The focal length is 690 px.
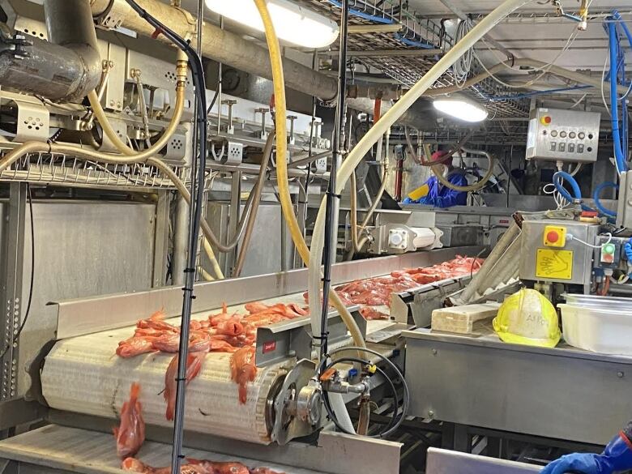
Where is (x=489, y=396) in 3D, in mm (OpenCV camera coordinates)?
(700, 643, 2781)

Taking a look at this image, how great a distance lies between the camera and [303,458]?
85.4 inches

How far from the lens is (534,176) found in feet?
32.6

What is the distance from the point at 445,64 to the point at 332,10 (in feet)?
5.11

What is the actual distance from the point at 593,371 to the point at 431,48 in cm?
244

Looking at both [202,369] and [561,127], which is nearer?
[202,369]

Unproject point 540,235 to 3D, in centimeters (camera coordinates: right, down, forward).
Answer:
(95, -1, 292)

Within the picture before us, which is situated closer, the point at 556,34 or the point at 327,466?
the point at 327,466

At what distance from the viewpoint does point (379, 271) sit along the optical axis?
5355mm

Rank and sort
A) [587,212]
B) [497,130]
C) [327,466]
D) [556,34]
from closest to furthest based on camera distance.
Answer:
[327,466]
[587,212]
[556,34]
[497,130]

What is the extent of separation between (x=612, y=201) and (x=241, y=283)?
256cm

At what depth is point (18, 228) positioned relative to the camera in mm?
3084

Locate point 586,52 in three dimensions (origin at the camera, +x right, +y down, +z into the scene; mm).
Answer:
(2038, -1393, 5207)

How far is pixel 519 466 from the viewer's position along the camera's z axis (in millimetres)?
1878

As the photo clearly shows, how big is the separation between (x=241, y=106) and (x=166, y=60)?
84cm

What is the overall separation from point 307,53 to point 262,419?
4.07 meters

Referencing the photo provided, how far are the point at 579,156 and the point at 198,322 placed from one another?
11.2 ft

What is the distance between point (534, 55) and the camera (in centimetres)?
536

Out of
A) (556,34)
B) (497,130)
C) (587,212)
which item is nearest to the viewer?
(587,212)

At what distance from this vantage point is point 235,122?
446cm

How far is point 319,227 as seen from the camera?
2.25 meters

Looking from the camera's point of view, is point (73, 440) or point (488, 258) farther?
point (488, 258)

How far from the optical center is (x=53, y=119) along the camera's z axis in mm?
3061
